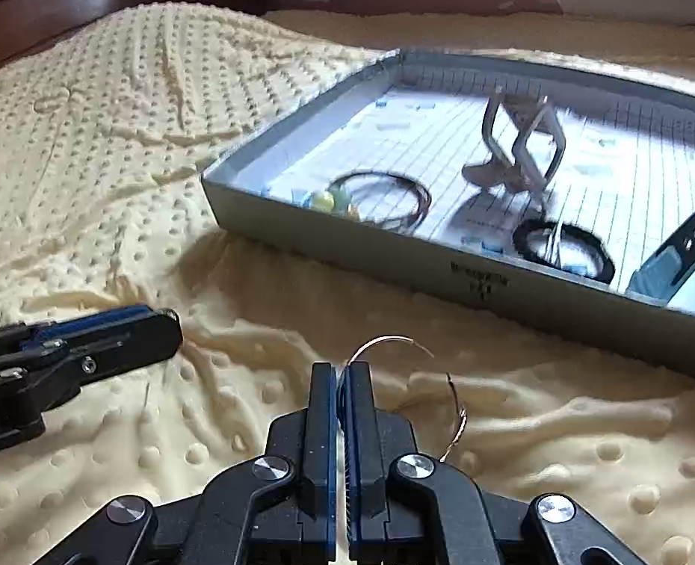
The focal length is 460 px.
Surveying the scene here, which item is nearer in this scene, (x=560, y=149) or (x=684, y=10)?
(x=560, y=149)

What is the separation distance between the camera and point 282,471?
78 millimetres

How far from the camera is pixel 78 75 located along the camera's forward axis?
18.37 inches

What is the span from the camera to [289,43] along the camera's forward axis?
540 millimetres

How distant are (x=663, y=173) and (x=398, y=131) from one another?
0.185 m

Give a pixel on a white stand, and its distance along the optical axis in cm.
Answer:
(521, 147), 20.2 cm

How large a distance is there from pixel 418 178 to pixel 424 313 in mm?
106

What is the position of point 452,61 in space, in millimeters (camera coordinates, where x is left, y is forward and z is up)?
(-92, 356, 188)

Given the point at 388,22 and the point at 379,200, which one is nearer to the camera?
the point at 379,200

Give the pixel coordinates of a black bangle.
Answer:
(382, 196)

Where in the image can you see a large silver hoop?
(439,382)

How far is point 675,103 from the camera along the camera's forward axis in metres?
0.266

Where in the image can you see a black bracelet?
[566,244]

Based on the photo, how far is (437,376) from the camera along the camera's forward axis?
0.523 ft

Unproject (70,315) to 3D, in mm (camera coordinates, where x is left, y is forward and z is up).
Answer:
(155, 225, -21)

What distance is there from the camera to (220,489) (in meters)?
0.072

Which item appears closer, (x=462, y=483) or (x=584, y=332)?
(x=462, y=483)

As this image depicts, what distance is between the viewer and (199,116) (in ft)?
1.411

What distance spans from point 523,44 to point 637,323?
83.9 cm

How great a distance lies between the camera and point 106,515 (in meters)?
0.061

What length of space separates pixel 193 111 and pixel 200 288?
28.0 centimetres
